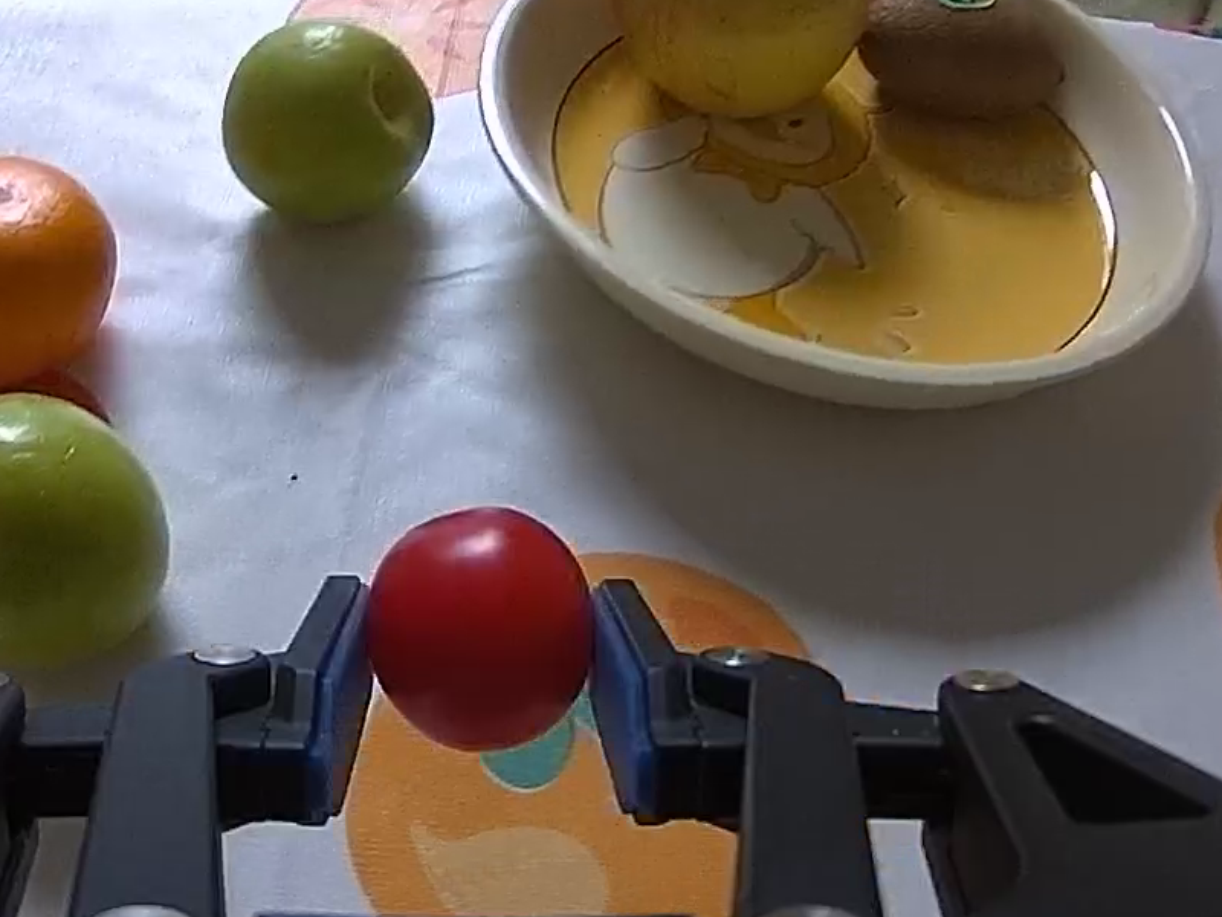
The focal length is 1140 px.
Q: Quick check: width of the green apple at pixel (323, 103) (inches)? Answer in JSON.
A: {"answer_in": 2.1}
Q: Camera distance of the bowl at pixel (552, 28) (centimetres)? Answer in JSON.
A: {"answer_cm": 32.0}
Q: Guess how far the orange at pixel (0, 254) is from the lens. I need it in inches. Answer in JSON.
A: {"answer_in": 9.6}
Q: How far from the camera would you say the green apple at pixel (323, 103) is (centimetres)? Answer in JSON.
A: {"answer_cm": 27.3}
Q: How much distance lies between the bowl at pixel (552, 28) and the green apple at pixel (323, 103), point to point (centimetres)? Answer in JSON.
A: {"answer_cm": 8.2}
